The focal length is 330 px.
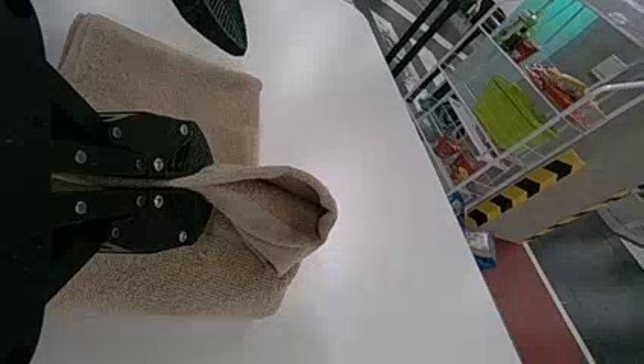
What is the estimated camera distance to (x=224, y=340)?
0.224 meters

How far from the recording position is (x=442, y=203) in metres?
0.522

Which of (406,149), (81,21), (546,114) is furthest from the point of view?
(546,114)

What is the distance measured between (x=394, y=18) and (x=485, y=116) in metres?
4.004

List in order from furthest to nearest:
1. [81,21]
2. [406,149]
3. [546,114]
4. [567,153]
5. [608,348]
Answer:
[608,348], [567,153], [546,114], [406,149], [81,21]

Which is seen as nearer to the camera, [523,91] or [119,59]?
[119,59]

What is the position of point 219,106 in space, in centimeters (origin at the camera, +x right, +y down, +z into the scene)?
(-10.6, -7.3, 32.5)

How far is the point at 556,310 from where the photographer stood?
2.571 metres

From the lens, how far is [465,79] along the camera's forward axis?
1.942 metres

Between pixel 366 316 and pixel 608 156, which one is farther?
pixel 608 156

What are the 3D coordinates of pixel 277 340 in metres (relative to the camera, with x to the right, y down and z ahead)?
(-0.037, 0.120, 0.245)

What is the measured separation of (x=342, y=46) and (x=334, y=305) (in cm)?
55.2

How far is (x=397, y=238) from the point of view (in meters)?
0.403

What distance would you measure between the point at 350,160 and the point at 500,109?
4.590 ft

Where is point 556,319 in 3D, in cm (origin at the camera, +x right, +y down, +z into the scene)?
(174.7, 105.7, 248.5)

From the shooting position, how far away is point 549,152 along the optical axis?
1.549 meters

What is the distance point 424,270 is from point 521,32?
1.749 meters

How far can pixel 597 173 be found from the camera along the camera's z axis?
2.023 metres

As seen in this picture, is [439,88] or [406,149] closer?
[406,149]

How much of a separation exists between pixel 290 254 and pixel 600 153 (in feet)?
7.407

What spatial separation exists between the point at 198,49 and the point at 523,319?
259.8 centimetres

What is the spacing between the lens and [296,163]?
0.377m

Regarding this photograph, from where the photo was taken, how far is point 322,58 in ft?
1.929
